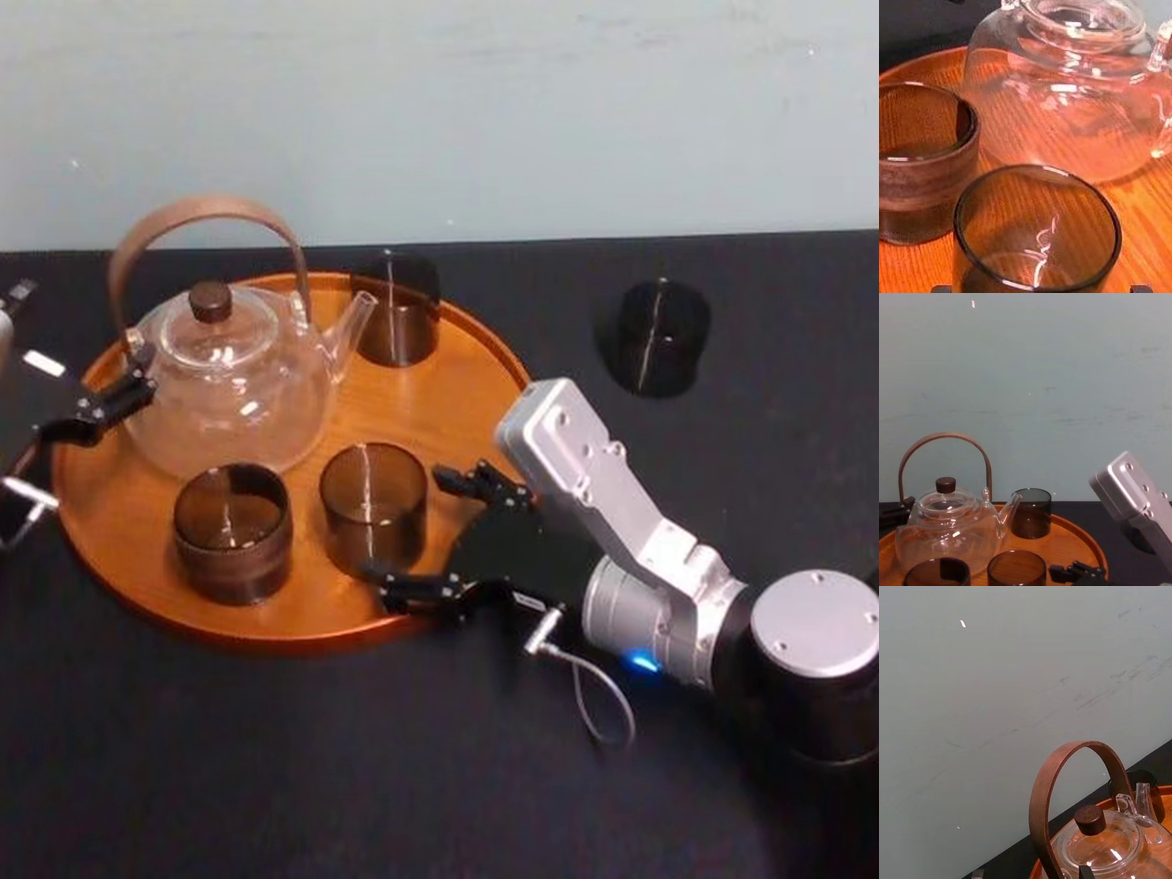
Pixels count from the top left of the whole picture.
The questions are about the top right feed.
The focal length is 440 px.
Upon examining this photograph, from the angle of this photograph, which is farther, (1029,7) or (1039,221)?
(1029,7)

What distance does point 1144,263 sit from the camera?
0.235 meters

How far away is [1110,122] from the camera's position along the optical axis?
249 millimetres

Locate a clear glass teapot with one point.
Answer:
(1068, 78)

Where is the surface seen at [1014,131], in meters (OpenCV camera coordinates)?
(-0.006, -0.009, 0.259)

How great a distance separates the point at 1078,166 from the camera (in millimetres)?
260

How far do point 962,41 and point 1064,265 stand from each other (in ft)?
0.916

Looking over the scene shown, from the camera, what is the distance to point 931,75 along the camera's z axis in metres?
0.361

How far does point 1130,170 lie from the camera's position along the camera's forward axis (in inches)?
10.69

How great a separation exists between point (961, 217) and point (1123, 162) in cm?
12.7

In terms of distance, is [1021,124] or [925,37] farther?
[925,37]

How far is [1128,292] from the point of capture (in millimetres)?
219

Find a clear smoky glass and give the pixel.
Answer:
(1038, 262)

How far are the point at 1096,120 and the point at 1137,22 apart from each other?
64 millimetres

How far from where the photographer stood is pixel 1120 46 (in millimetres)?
247

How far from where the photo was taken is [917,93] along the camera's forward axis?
0.241m

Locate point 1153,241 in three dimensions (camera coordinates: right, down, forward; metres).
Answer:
(0.073, 0.055, 0.248)

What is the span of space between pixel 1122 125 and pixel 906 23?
284 millimetres

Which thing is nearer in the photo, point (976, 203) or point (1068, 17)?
point (976, 203)
